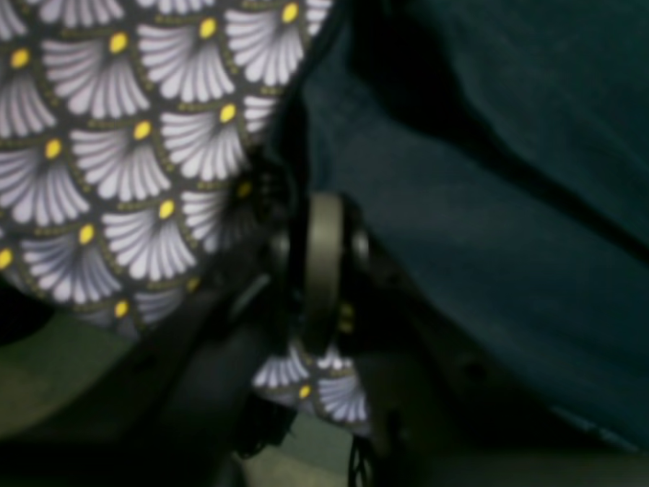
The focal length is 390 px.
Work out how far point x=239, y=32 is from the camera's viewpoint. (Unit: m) 0.128 m
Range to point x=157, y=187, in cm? 13.0 cm
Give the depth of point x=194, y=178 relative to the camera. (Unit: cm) 13.3 cm
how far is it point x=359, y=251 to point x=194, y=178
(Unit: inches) 2.7 in
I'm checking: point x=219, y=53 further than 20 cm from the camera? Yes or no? no
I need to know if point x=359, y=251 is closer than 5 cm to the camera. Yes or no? no
